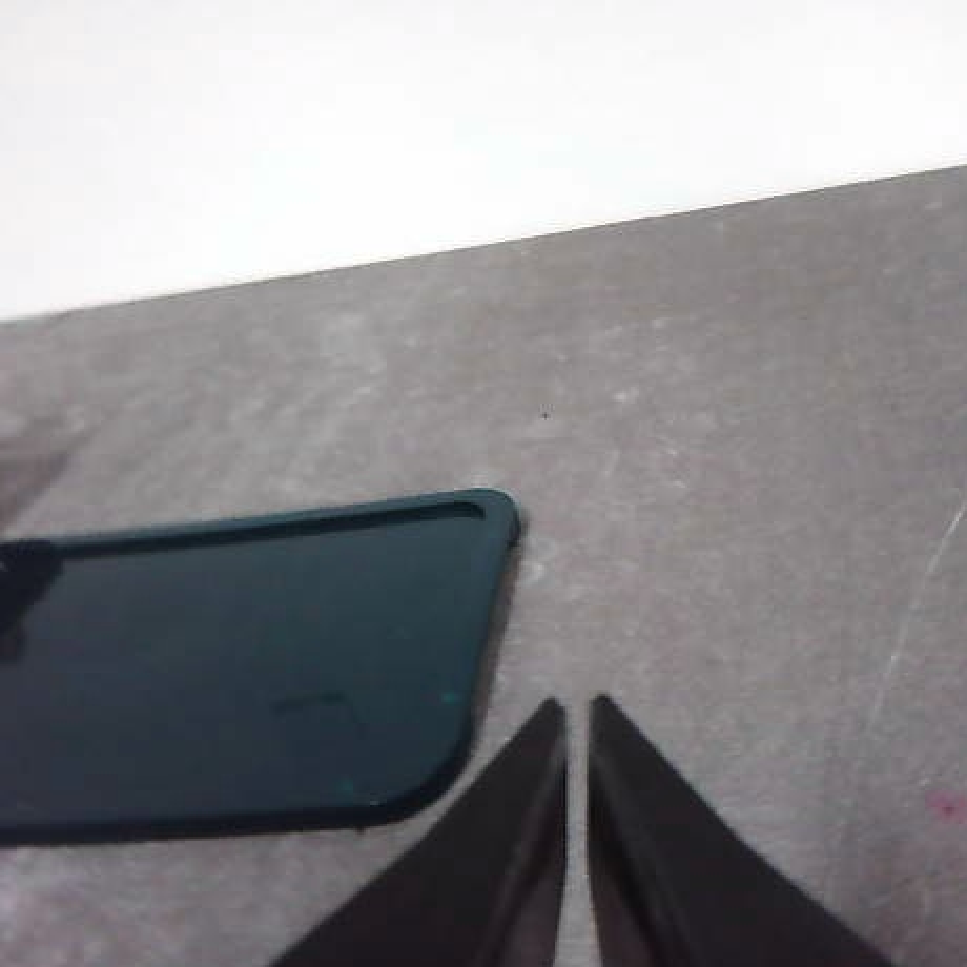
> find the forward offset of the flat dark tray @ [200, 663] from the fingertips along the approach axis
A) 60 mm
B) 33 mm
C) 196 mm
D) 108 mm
C
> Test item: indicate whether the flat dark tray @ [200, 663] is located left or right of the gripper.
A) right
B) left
B
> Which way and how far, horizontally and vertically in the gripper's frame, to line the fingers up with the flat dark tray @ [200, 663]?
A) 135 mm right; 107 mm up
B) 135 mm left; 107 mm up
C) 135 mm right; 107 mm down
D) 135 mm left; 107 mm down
D
